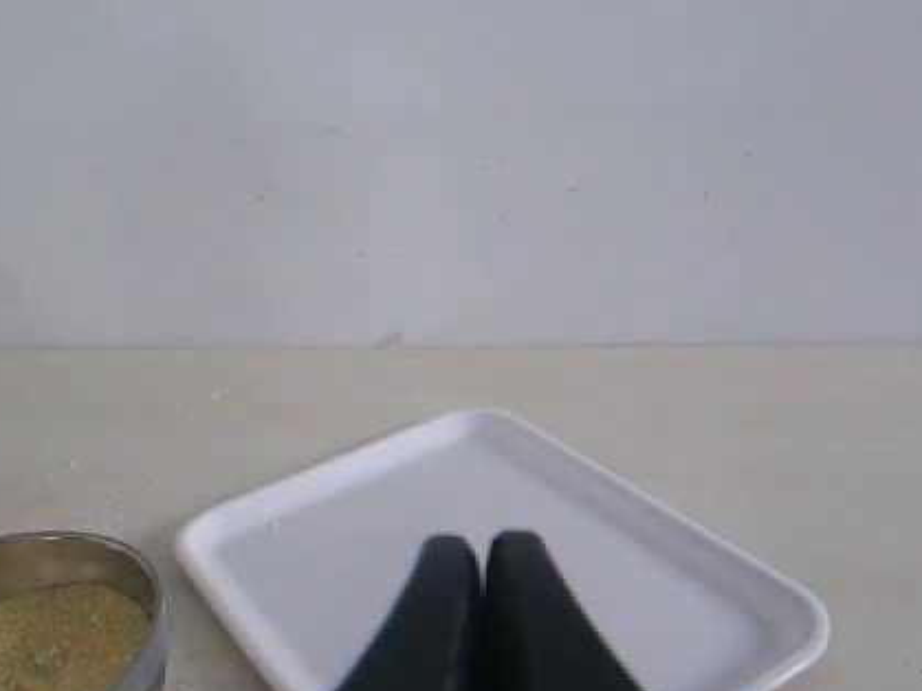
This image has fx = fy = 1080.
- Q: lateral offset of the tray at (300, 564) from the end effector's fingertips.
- Left: 8.4 centimeters.
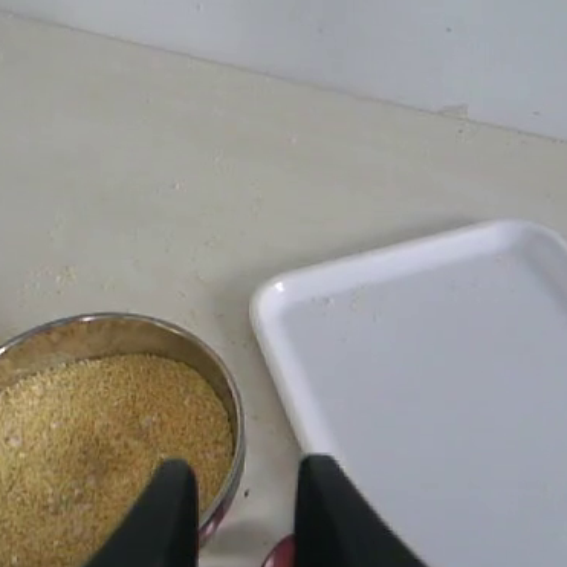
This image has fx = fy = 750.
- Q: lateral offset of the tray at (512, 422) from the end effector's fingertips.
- Right: 14.2 centimeters.
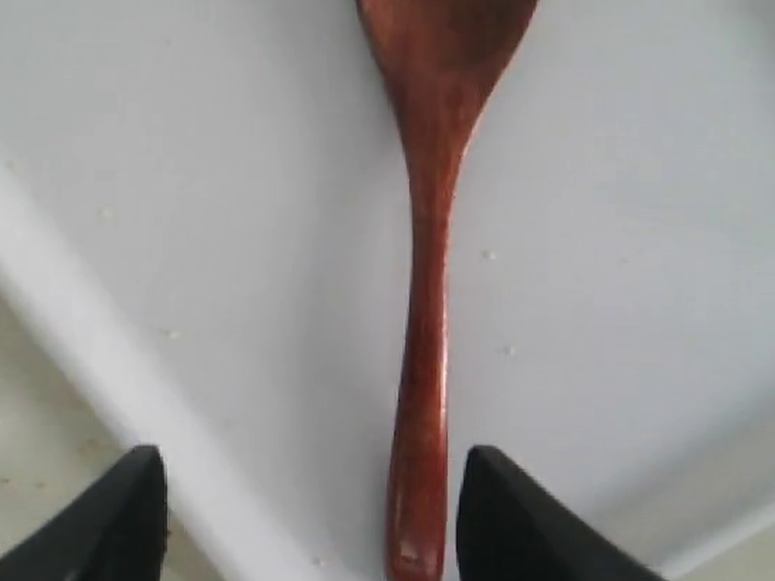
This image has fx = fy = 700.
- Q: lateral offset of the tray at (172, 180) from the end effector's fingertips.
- Left: 3.5 centimeters.
